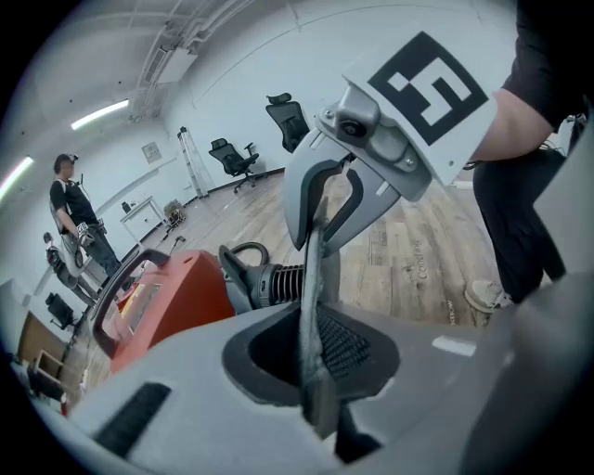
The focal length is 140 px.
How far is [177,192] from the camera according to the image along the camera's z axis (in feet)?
11.854

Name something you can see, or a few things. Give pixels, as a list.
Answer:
- person (71, 218)

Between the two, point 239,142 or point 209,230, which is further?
point 239,142

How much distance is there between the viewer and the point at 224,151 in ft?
7.885

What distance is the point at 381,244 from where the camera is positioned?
2.011ft

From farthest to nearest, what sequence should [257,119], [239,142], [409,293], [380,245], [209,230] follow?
[239,142]
[257,119]
[209,230]
[380,245]
[409,293]

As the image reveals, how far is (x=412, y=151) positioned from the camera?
81mm

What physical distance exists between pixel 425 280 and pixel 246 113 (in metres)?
3.208

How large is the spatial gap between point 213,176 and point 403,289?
454.4 centimetres

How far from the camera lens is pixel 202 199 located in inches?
130.04

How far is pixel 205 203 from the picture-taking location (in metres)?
2.762

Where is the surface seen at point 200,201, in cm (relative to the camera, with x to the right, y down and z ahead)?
(-266.6, -91.0, 321.4)

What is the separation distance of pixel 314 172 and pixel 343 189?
4.015 feet

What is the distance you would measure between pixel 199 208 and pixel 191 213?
210mm

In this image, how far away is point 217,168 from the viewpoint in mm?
3138

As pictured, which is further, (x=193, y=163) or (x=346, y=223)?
(x=193, y=163)

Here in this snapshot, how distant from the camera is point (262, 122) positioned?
2023 mm

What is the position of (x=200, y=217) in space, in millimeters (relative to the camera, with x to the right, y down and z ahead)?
(-1651, -303, 2014)
